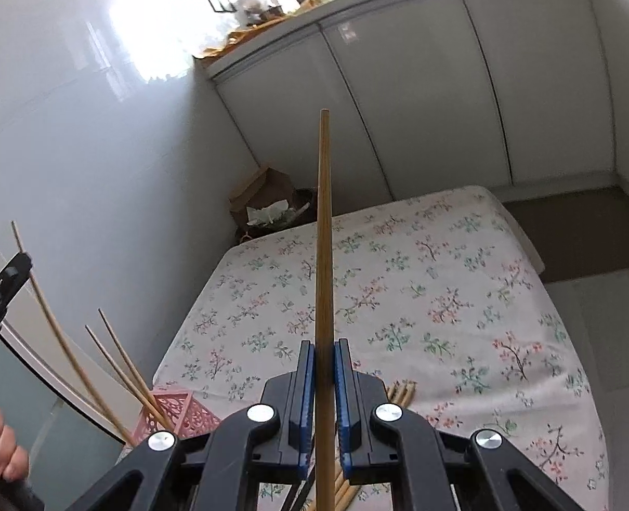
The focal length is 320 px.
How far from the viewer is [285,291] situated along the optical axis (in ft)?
1.729

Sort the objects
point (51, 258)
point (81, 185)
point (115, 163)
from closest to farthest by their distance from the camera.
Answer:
point (51, 258)
point (81, 185)
point (115, 163)

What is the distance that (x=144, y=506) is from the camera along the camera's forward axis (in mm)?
39

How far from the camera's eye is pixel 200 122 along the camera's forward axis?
86.5 cm

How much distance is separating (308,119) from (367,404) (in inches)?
38.20

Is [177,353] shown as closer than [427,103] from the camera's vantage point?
Yes

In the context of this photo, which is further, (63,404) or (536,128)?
(536,128)

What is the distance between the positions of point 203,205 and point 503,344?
0.787 m

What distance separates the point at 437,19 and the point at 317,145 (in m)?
0.543

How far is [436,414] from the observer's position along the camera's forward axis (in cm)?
26.0

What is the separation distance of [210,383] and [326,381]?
15.09 inches

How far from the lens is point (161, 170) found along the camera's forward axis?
0.725 m

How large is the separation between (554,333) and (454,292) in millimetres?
138

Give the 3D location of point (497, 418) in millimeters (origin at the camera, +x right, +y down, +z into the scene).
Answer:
(163, 144, 224)

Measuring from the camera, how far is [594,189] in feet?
2.438

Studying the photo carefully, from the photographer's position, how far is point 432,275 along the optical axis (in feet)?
1.341

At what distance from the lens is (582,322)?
0.511 m

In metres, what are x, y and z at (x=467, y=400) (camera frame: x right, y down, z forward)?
(0.145, 0.136, 0.258)

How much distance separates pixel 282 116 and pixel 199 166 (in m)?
0.308

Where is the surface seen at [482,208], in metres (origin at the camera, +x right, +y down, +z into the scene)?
(0.268, -0.079, 0.461)

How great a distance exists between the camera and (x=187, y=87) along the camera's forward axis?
828 millimetres

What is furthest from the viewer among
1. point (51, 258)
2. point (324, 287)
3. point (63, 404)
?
point (51, 258)

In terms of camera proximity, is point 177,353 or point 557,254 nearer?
point 177,353
